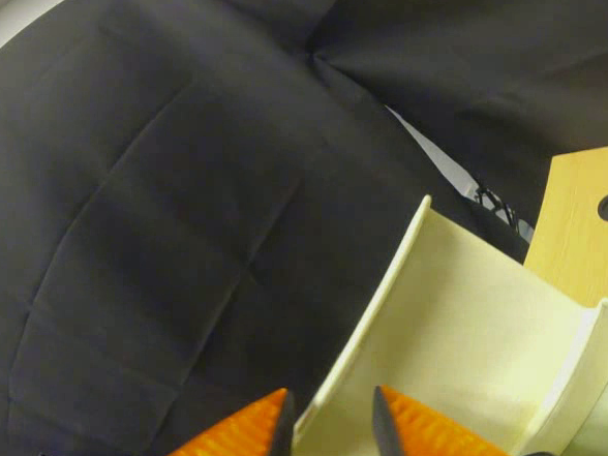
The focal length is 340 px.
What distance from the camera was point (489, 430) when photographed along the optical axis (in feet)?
0.51

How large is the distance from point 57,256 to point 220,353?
0.40m

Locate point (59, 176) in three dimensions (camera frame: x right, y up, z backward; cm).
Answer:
(-50.3, 13.5, -55.9)

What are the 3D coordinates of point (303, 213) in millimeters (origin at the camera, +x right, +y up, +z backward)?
(-1, 35, -705)

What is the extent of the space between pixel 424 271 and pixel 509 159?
0.70m

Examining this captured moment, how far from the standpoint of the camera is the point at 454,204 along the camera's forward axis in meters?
0.80

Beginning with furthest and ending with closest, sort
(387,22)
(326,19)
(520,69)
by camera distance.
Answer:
(326,19) > (387,22) > (520,69)

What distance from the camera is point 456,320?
167 mm

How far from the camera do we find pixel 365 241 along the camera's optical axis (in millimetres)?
735

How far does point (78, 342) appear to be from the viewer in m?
0.53

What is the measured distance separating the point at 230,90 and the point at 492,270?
26.78 inches

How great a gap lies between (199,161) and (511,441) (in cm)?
68.6

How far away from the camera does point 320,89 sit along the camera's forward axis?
0.73 metres

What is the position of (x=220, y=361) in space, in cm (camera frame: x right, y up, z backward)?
(-17.3, -30.2, -61.8)

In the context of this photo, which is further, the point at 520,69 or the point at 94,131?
the point at 94,131

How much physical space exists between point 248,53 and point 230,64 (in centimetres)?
5.7

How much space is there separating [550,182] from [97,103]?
0.95m

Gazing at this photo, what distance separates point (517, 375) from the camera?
165 mm

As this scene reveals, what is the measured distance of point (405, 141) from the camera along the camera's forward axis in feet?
2.58

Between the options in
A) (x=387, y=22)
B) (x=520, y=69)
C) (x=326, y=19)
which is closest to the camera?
(x=520, y=69)

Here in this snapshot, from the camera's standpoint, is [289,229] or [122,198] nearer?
[122,198]

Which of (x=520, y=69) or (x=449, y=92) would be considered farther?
(x=449, y=92)

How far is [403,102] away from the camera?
75.9cm
